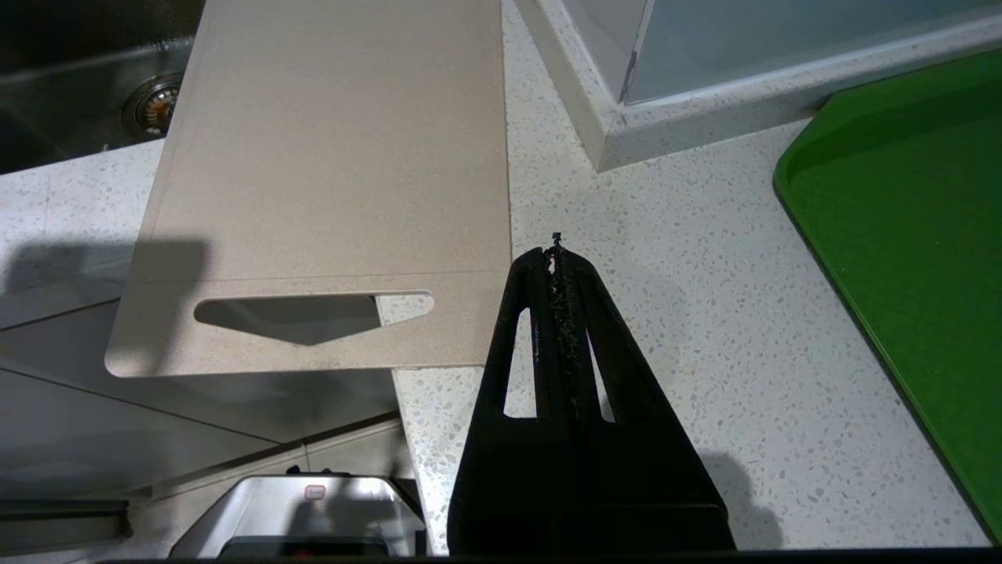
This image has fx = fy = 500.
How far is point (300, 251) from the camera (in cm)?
33.1
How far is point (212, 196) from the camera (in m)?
0.349
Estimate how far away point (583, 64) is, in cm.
34.1
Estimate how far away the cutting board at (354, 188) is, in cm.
35.4
